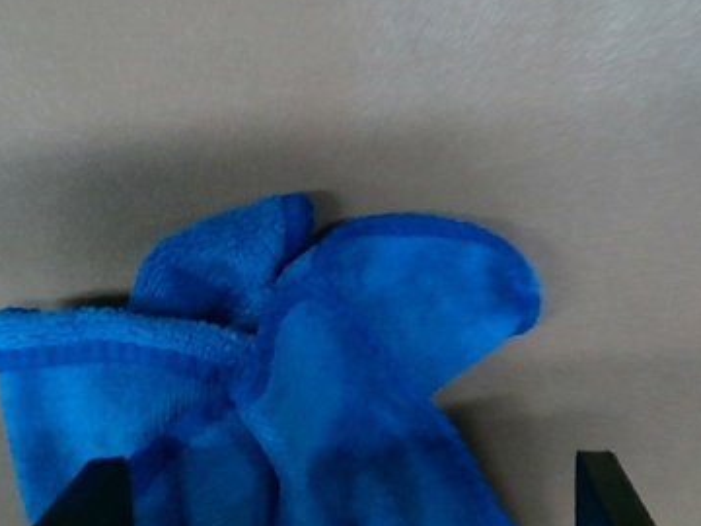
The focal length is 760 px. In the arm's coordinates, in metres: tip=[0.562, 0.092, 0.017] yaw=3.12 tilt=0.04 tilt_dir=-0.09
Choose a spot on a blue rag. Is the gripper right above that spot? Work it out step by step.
Blue rag: pixel (318, 517)
Spot straight below the gripper: (353, 468)
Error right in the picture ≈ -0.007 m
Error up in the picture ≈ -0.008 m
Picture right, in the arm's axes = (cos(yaw), sin(yaw)) = (cos(3.12), sin(3.12)) = (-1.000, 0.022)
Picture up, in the arm's axes = (-sin(yaw), cos(yaw)) = (-0.022, -1.000)
Move = error right × picture right + error up × picture up = -0.007 × (-1.000, 0.022) + (-0.008) × (-0.022, -1.000) = (0.007, 0.008) m
Goal = tip + move = (0.562, 0.092) + (0.007, 0.008) = (0.569, 0.100) m
Length of the move = √(0.007² + 0.008²) = 0.011 m
Lined up (within 0.02 m)? 0.011 < 0.02, so yes
